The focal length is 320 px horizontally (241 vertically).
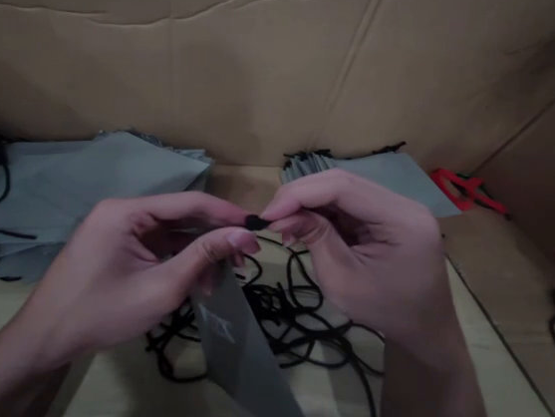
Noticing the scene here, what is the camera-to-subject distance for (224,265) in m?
0.208

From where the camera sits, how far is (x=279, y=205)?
0.169 m

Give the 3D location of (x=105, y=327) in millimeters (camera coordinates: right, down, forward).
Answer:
(-77, 68, 154)

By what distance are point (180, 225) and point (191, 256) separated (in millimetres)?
40

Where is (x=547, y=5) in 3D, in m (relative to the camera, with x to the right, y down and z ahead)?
(0.338, -0.331, 0.358)

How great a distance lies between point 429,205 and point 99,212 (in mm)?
460

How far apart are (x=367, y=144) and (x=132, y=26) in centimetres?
46.1

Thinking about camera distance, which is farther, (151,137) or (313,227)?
(151,137)

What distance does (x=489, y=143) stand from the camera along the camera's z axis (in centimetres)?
62.7

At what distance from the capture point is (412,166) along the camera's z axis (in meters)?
0.570

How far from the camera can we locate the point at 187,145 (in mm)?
539

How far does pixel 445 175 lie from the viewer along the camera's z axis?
2.240 ft

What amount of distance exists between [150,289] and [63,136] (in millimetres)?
493

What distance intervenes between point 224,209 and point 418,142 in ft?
1.763

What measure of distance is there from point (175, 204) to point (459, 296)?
0.482 m

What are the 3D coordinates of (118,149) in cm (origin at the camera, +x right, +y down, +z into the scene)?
(-24.3, -11.6, 45.2)

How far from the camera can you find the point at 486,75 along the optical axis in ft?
1.496

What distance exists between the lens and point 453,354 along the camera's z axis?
0.199 metres

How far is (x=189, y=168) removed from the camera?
1.475 feet
